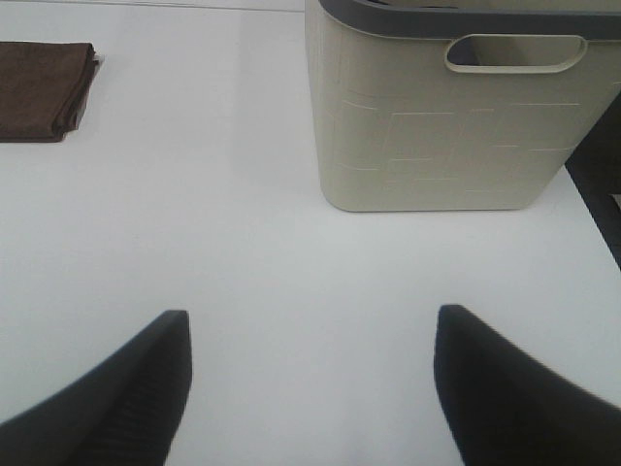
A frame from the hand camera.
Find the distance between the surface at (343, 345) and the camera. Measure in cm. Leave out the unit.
38.2
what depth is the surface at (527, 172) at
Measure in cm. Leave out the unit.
42.6
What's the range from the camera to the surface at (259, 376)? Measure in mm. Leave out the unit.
362
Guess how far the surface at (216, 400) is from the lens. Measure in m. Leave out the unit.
0.350
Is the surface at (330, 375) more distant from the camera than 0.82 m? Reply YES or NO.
NO
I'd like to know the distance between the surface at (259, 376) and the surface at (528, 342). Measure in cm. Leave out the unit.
21.6
